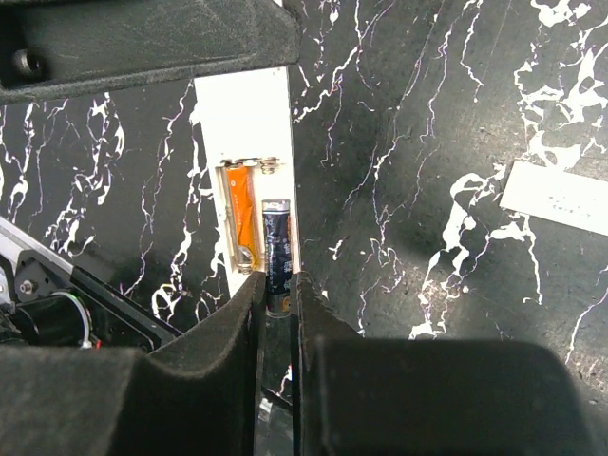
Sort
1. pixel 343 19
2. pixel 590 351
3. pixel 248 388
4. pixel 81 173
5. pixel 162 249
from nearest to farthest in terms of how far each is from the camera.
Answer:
pixel 248 388
pixel 590 351
pixel 343 19
pixel 162 249
pixel 81 173

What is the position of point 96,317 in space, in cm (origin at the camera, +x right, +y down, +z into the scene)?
(-20.4, 8.8, 39.9)

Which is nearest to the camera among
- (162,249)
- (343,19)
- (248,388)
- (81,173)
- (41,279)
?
(248,388)

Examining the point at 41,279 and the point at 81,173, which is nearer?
the point at 81,173

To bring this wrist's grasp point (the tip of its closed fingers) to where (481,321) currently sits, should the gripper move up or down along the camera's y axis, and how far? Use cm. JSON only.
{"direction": "down", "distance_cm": 4.2}

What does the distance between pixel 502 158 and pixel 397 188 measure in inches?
2.61

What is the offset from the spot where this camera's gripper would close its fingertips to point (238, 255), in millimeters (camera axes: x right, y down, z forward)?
(-15, -9, 5)

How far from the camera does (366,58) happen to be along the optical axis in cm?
28.1

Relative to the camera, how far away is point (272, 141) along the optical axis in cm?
13.5

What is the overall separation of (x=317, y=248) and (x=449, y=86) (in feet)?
0.461

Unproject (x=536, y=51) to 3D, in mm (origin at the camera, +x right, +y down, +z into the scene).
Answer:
(137, -104, 242)

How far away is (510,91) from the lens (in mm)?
249

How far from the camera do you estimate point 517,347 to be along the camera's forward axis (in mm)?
35

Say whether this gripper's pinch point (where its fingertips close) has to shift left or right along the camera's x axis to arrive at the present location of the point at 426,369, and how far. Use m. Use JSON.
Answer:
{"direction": "right", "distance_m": 0.019}

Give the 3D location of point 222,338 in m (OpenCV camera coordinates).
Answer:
(-0.017, 0.023, 0.085)

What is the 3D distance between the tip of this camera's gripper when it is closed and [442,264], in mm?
160

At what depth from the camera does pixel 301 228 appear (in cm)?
31.0

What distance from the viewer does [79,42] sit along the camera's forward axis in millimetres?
109

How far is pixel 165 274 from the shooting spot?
36.6 cm

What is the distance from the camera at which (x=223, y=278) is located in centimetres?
34.2

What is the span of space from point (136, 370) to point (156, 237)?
34.8 cm

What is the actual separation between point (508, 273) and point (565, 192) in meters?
0.058

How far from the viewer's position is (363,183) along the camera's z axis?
28.9cm

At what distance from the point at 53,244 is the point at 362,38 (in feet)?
1.186

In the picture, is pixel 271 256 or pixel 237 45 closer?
pixel 237 45

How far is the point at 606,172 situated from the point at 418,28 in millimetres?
142

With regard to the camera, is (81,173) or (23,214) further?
(23,214)
